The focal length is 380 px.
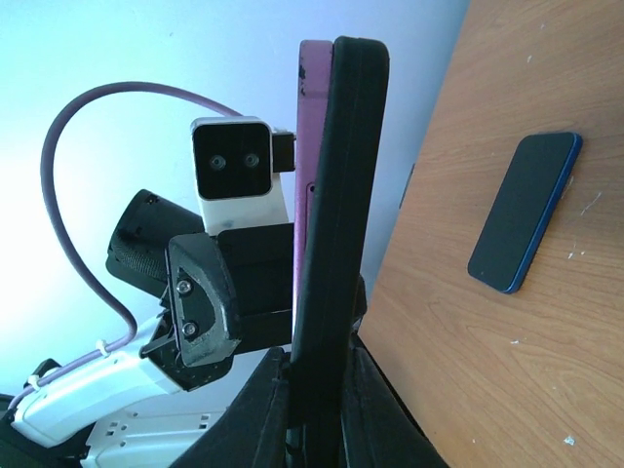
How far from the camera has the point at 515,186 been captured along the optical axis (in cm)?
35.7

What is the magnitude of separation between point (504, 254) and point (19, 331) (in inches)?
32.16

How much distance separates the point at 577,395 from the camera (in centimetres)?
24.8

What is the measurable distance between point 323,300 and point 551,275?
290 millimetres

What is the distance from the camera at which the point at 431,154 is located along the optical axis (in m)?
0.588

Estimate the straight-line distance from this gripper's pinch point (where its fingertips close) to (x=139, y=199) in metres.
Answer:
0.219

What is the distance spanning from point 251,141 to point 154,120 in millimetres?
529

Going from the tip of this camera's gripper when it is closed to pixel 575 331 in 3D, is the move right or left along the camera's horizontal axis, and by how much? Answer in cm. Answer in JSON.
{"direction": "right", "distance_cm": 18.2}

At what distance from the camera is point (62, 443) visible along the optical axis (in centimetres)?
38.7

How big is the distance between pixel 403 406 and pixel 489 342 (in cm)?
16.1

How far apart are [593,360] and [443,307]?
190 millimetres

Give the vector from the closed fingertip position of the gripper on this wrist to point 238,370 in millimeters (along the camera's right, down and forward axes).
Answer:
(-142, 235, 637)

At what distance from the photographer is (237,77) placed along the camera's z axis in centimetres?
66.4

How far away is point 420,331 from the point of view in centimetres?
46.1

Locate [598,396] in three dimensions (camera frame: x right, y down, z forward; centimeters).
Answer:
(17.8, 10.2, 23.5)

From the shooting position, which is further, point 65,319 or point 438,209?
point 65,319

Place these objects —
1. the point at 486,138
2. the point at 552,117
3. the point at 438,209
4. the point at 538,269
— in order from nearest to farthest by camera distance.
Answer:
the point at 538,269
the point at 552,117
the point at 486,138
the point at 438,209

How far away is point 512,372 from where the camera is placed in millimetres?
306

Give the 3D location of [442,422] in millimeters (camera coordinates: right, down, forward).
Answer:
(128, 187, 371)

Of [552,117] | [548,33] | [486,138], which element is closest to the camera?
[552,117]

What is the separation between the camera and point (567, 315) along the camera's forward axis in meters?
0.272

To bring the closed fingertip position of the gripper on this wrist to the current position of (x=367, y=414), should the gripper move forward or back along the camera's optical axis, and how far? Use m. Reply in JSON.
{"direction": "back", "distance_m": 0.034}

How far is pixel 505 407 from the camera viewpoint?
0.991ft

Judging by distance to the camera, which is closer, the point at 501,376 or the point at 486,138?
the point at 501,376

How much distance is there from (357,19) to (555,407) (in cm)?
65.7

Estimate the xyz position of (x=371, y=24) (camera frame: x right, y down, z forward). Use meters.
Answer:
(0.109, -0.373, 0.681)

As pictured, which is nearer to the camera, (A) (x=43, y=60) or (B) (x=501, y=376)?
(B) (x=501, y=376)
